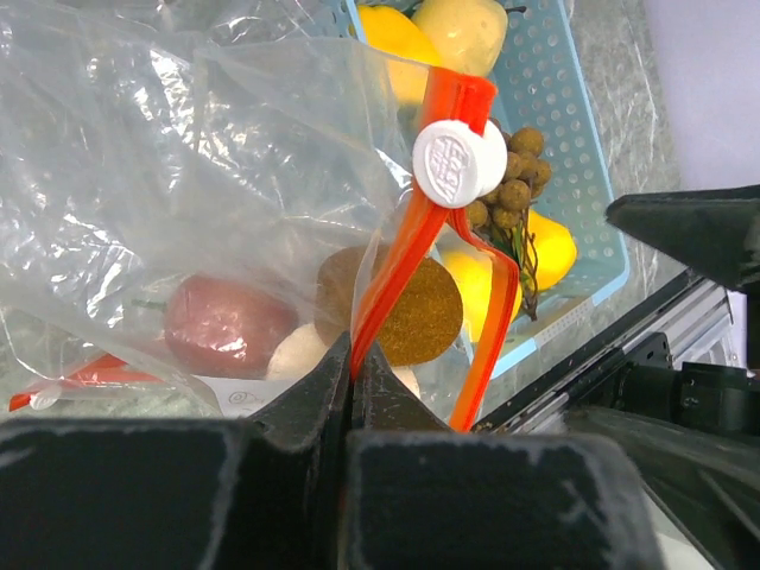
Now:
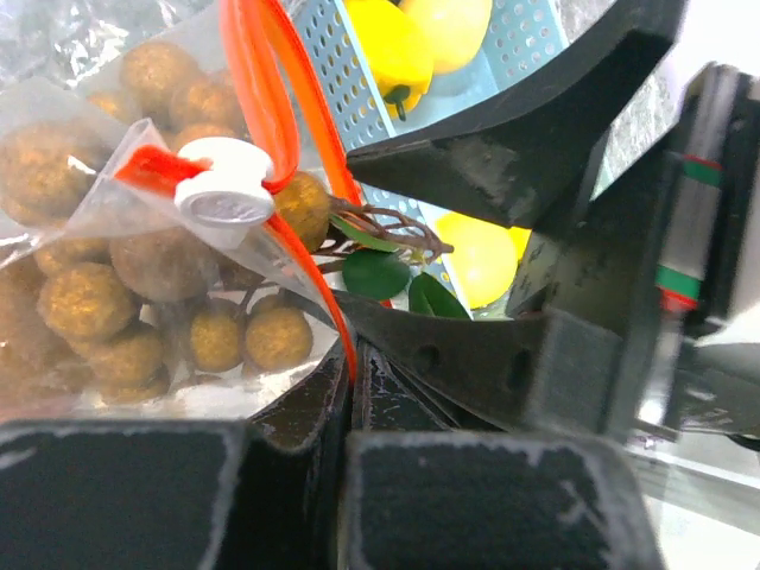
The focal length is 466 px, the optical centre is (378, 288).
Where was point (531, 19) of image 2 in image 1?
[544, 42]
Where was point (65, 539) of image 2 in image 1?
on the gripper
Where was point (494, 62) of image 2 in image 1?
[502, 82]
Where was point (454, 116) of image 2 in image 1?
hidden
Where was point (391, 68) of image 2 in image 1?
[402, 84]
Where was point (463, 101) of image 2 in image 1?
hidden
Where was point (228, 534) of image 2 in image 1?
on the gripper
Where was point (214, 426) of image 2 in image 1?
on the gripper
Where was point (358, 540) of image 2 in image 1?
on the gripper
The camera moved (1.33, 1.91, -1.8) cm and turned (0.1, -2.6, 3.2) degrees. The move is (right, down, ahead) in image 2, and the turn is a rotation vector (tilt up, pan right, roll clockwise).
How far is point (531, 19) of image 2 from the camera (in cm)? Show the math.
Match in image 1: (544, 42)
Lens distortion: small
Without the rotation = (544, 42) rotated by (-0.1, 2.6, -3.2) degrees = (554, 29)
Parallax in x = 554 - 531 = 23 px
Pixels from centre = 554 - 378 = 176 px
Depth = (focal length * move right - pixels from centre * move ahead) / parallax = (466 * 1.33 - 176 * (-1.8)) / 23 = (619.78 - (-316.8)) / 23 = 936.58 / 23 = 40.7 cm
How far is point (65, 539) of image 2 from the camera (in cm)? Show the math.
Match in image 1: it moves with the camera, so can't triangulate
Depth by eye ~ 3.3 cm
